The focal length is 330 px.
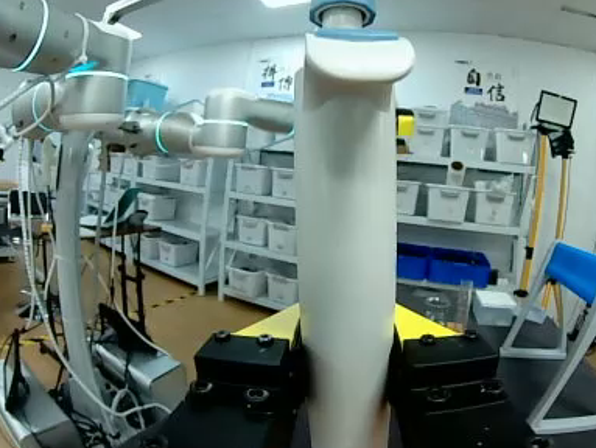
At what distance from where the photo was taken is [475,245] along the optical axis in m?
2.41

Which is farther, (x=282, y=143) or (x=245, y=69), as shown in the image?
(x=245, y=69)

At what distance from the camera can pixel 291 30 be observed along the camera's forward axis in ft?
9.62

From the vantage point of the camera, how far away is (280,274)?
9.421 feet

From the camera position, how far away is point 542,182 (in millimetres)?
1611

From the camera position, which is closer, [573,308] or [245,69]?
[573,308]

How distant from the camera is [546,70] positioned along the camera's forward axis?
1989 mm

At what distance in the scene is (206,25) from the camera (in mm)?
2982

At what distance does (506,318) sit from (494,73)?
2.39m

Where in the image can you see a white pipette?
(350, 246)

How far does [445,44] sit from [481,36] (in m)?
0.35

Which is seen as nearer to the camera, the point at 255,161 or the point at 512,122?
the point at 512,122

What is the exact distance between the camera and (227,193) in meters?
2.73

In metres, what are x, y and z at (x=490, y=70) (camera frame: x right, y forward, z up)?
(1.618, 2.216, 1.292)

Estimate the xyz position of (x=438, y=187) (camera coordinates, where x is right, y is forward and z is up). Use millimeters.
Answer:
(879, 1928, 222)

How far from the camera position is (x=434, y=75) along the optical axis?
243.4cm

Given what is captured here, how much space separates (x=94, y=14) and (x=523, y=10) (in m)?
4.23

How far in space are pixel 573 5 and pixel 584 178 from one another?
1428mm
